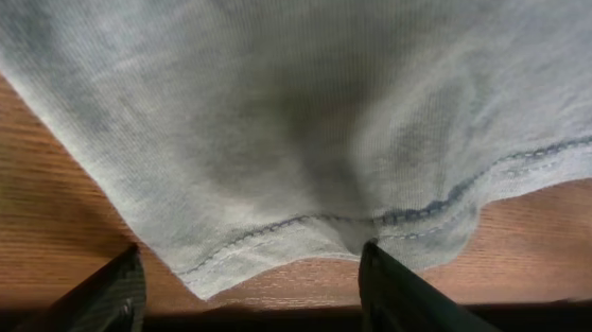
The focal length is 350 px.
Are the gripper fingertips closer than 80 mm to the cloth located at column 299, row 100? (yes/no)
Yes

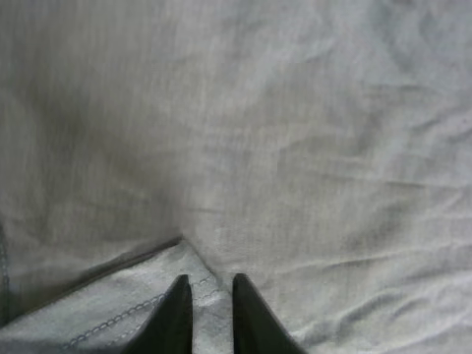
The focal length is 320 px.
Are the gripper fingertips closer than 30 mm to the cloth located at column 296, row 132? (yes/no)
No

